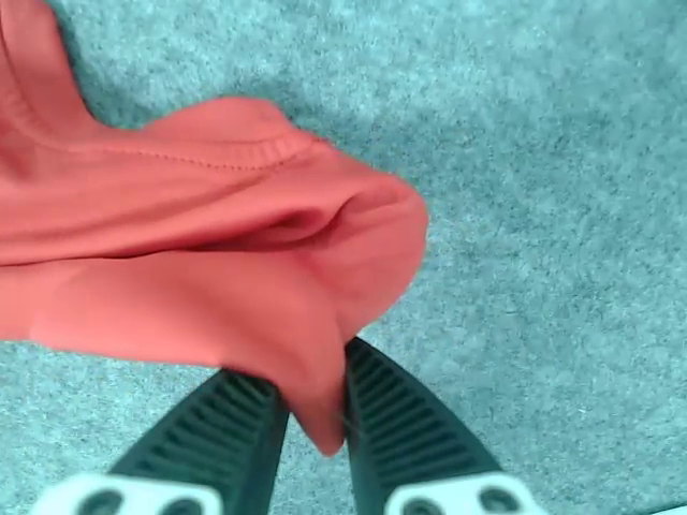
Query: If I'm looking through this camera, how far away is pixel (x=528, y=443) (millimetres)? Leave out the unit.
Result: 238
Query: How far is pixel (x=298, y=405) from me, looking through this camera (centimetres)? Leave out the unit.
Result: 11
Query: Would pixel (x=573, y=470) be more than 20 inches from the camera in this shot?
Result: no
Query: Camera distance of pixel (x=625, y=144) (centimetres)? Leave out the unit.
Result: 19
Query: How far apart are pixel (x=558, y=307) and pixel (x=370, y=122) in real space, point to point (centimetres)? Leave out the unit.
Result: 11
